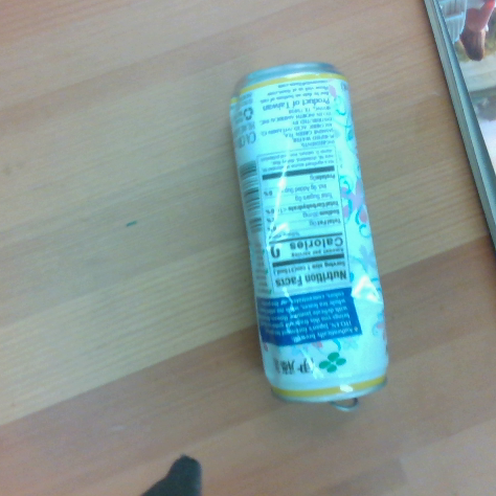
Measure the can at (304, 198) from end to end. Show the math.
Real span ≈ 13.9 cm
Opposite edges: (287, 65), (332, 401)
Span in pixels = sqrt((332 - 287)^2 + (401 - 65)^2) = 339 px
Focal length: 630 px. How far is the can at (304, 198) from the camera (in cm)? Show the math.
Distance = focal length * real span / span in pixels = 630 * 13.9 / 339 = 25.8 cm
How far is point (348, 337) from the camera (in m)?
0.260
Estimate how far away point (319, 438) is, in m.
0.305
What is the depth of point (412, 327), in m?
0.313
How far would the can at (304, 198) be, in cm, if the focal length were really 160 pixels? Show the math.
Distance = focal length * real span / span in pixels = 160 * 13.9 / 339 = 6.6 cm
